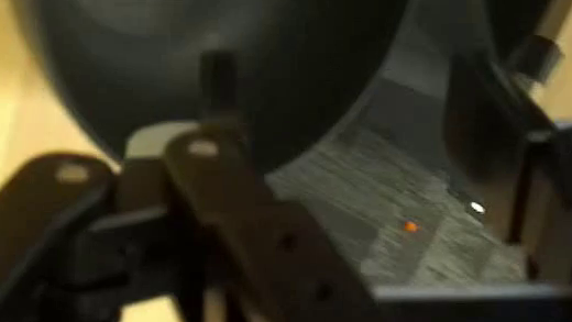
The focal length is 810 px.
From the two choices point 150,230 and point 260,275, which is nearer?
point 260,275

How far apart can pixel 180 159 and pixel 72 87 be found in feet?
0.517

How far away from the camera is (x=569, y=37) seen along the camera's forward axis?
914 mm

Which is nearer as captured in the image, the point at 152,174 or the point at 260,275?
the point at 260,275

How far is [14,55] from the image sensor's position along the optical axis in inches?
11.17

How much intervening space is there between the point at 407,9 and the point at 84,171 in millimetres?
228

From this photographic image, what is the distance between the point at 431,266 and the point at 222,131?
2.182 m

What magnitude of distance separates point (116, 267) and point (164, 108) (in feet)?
0.668

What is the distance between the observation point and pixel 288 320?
0.270 ft

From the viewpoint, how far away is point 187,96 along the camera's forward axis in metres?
0.325

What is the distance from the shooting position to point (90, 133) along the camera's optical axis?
0.824 feet

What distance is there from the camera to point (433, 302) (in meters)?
0.098

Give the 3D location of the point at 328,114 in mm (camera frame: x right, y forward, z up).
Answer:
(17, 329, 19)

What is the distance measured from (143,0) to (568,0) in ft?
2.328

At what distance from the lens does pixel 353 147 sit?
6.093 ft

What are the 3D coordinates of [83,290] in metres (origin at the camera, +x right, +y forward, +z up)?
(-0.029, 0.117, -0.019)

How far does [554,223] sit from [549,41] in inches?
32.57

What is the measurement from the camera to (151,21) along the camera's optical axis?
317 millimetres

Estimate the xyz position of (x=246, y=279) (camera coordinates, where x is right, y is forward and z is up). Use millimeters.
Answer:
(-4, 90, -13)

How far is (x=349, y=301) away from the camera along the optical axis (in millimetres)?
86
